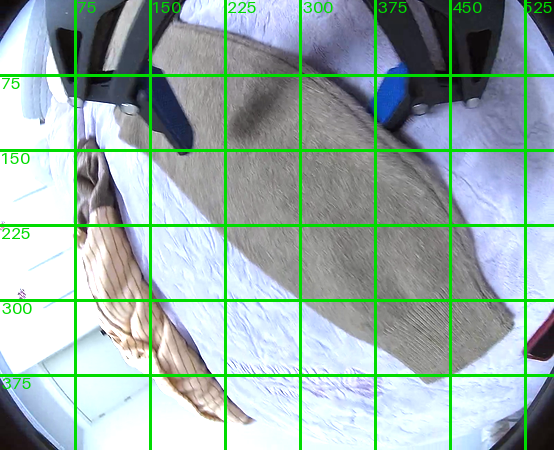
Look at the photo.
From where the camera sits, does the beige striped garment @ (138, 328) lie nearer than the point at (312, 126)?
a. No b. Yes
a.
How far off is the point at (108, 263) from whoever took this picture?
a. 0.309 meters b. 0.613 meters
a.
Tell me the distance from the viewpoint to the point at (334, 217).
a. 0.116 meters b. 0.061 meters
a.
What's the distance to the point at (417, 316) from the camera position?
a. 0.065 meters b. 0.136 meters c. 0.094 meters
c.
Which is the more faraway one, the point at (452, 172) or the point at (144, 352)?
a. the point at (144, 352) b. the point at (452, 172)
a.
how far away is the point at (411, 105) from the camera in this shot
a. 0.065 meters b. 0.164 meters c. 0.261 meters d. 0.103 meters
a.
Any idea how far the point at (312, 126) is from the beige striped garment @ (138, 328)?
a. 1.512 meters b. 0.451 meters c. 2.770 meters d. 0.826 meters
b.
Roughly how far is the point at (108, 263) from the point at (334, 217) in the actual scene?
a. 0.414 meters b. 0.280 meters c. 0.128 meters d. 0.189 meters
a.
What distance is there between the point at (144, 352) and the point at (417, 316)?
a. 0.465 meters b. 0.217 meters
a.
